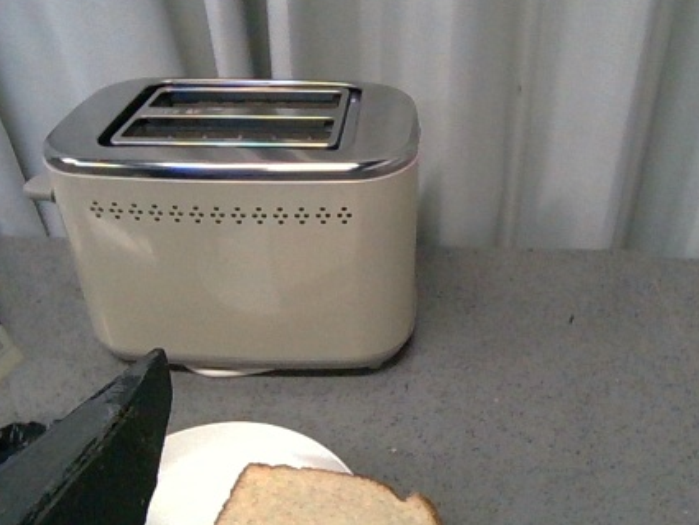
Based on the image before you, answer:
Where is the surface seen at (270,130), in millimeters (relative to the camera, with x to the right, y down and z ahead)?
(-53, -89, 440)

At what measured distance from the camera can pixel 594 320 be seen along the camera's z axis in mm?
554

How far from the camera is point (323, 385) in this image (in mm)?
499

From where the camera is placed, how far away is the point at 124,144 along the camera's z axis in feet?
1.403

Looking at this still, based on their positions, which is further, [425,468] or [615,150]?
[615,150]

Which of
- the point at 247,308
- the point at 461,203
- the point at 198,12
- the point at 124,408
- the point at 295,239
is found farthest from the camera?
the point at 461,203

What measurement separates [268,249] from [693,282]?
0.408 meters

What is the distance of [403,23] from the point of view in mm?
573

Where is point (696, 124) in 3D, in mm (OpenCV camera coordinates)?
(327, -130, 595)

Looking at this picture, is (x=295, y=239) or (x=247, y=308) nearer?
(x=295, y=239)

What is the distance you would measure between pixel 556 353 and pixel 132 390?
1.567 ft

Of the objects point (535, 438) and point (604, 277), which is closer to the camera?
point (535, 438)

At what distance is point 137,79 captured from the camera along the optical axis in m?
0.526

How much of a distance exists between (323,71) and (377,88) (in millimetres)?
117

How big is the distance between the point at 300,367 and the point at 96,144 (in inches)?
8.38

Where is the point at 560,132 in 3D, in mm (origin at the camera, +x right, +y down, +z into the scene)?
(200, -124, 610)

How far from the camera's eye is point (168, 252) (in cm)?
44.0

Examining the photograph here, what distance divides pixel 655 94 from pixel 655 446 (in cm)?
32.5

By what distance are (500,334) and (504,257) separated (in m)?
0.121

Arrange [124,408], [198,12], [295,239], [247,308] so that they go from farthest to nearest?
[198,12]
[247,308]
[295,239]
[124,408]

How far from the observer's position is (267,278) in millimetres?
445

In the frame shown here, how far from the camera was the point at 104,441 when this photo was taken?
80mm

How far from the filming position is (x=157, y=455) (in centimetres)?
9.6
